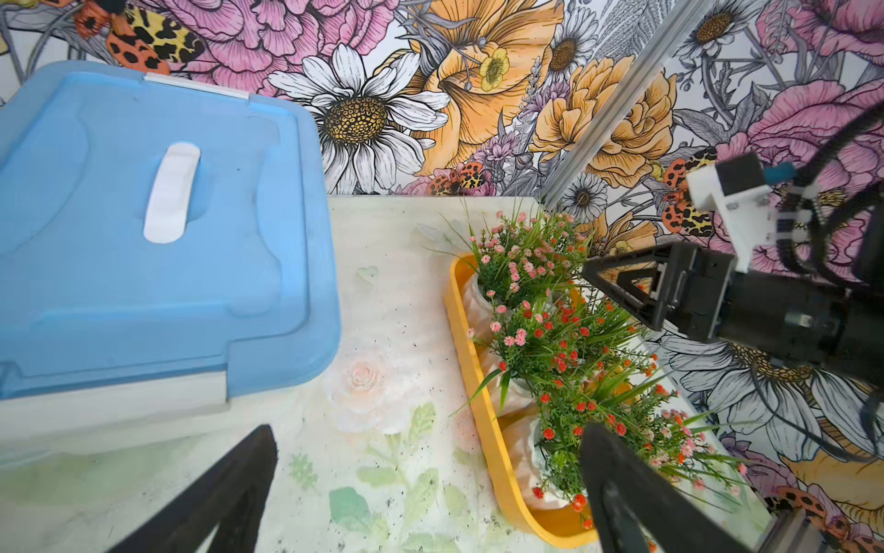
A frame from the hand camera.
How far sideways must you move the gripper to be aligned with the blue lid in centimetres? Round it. Best guess: 20 cm left.
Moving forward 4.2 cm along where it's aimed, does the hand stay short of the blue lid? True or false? True.
